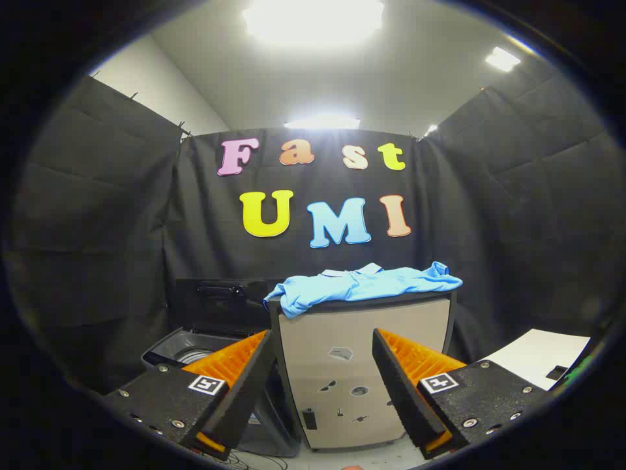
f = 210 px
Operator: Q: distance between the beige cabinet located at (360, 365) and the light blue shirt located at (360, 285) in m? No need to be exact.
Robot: approx. 0.20 meters
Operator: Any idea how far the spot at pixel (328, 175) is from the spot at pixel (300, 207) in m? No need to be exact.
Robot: approx. 0.30 meters
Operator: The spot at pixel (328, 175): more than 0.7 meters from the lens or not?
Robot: yes
